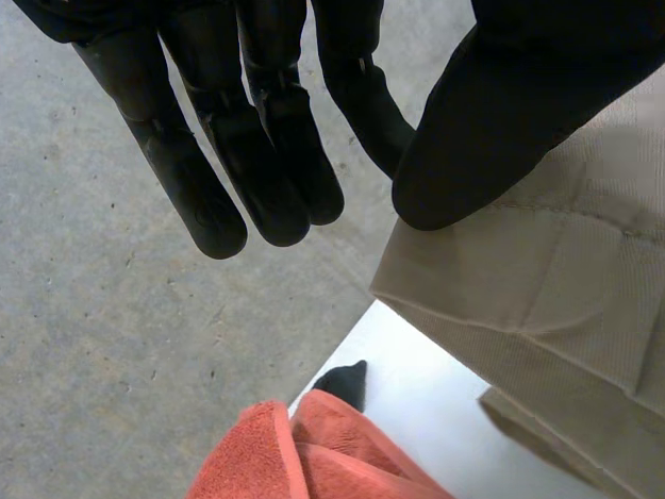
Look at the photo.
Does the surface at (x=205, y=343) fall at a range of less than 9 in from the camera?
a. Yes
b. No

b

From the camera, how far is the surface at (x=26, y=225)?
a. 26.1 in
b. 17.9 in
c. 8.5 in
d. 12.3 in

b

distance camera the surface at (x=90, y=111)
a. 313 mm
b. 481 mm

b

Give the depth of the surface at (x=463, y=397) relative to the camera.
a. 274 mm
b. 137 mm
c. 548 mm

a

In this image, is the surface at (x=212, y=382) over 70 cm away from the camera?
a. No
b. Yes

a

